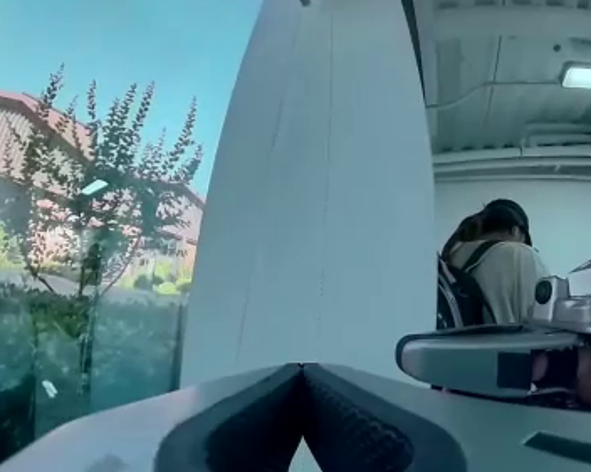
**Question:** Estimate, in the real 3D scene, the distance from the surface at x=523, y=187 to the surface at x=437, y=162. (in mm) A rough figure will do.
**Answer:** Just about 953 millimetres.

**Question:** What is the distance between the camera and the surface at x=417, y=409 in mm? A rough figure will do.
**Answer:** I'd estimate 60 millimetres.

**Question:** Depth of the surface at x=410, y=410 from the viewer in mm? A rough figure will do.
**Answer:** 60 millimetres or so.

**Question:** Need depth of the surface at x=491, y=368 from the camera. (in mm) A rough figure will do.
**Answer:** 107 millimetres, roughly.

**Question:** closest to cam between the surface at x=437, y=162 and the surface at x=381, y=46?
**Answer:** Pretty sure it's the surface at x=381, y=46.

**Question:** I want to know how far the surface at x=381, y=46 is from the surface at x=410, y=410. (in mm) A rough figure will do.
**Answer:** 475 millimetres or so.

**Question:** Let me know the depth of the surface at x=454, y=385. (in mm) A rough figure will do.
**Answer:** 120 millimetres.

